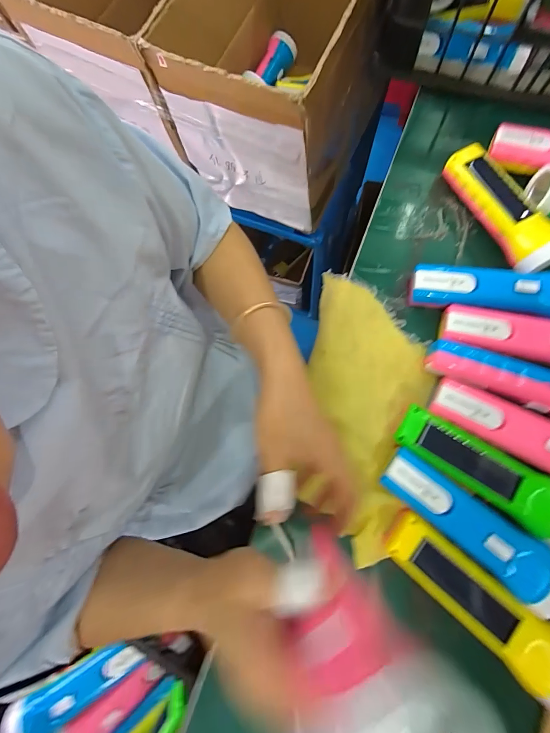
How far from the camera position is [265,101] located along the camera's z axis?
314mm

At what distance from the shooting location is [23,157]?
0.14 metres

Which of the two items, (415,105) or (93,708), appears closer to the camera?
(415,105)

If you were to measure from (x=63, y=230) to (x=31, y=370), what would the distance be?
0.07 metres

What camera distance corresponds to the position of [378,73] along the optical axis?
388mm

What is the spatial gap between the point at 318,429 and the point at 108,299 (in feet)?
0.56

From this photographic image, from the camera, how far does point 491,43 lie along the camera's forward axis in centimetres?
30.8

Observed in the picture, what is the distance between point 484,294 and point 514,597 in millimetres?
269

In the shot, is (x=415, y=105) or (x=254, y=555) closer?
(x=254, y=555)

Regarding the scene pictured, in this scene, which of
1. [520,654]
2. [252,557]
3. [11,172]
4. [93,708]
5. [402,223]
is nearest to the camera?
[11,172]

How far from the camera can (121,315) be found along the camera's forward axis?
20.0 centimetres

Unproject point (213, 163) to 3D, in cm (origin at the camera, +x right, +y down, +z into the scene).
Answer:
(-9.5, -32.4, 47.3)

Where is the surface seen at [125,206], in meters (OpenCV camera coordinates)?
(-0.087, -0.096, 0.183)

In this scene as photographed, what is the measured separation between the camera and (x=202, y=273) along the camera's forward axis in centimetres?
34.2

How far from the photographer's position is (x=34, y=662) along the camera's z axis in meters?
0.27

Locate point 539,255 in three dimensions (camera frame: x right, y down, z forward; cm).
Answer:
(26.8, -11.4, 29.1)

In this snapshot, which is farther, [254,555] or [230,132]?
[230,132]

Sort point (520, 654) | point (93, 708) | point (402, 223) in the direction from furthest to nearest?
point (93, 708) → point (402, 223) → point (520, 654)

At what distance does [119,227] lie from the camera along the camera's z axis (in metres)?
0.18

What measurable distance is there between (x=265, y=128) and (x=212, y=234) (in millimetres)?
176

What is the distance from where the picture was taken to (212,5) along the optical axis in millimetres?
378

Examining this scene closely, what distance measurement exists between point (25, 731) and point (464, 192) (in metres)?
0.80

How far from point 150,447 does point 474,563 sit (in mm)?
293
